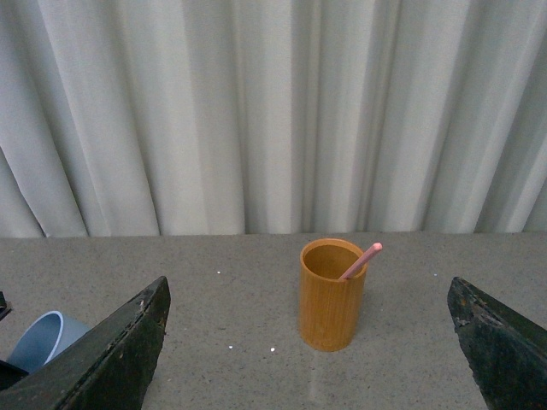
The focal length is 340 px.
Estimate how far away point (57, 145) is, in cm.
60.1
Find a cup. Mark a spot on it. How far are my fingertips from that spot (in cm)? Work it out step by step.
Where the fingertips would meet: at (300, 285), depth ≈ 10.0 cm
Cup: at (329, 298), depth ≈ 39.6 cm
Ahead = object depth - fingertip depth = 39.6 - 10.0 = 29.6 cm
Right of the fingertips ≈ 5.7 cm
Down from the fingertips ≈ 8.1 cm
Straight-line distance = sqrt(ahead^2 + right^2 + down^2) = sqrt(29.6^2 + 5.7^2 + 8.1^2) = 31.2 cm
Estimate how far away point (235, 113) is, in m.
0.57
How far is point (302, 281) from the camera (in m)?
0.42
